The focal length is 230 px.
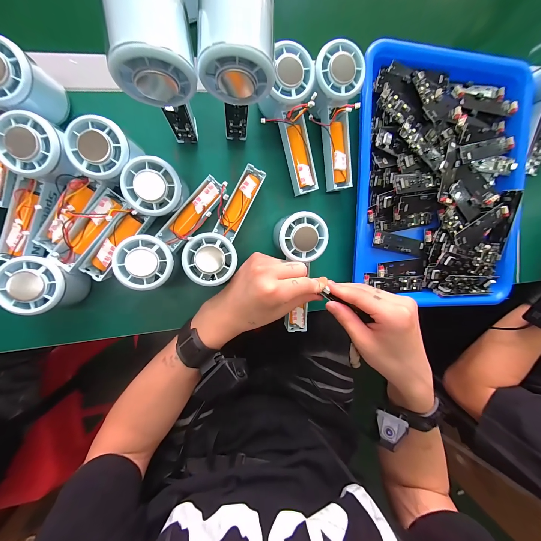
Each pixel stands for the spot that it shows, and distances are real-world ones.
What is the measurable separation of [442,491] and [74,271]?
0.527m

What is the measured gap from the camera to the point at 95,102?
0.944ft

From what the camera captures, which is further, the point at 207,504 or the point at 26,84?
the point at 207,504

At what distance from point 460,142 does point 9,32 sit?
2.449 feet

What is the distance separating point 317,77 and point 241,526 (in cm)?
50.8

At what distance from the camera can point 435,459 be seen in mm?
296

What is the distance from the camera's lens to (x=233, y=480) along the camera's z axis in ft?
0.942

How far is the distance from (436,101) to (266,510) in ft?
1.790

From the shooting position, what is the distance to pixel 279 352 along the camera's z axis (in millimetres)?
378

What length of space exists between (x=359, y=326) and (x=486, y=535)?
0.263 meters

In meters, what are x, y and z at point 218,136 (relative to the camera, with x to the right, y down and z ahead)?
(-0.067, -0.172, 0.294)

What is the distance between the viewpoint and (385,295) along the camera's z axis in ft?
0.795

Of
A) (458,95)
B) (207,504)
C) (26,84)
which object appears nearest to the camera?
(26,84)

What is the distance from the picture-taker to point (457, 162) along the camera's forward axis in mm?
312

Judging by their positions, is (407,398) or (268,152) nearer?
(407,398)

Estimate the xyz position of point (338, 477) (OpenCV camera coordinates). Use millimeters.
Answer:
(94, 287, 318)

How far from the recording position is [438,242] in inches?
12.96

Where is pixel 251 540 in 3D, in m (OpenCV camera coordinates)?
(-0.020, 0.291, 0.246)

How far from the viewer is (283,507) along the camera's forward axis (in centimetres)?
27.6

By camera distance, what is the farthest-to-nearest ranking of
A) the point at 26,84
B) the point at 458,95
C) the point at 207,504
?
1. the point at 458,95
2. the point at 207,504
3. the point at 26,84

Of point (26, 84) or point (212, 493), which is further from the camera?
point (212, 493)

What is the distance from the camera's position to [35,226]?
24.2cm

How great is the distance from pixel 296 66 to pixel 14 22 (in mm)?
532
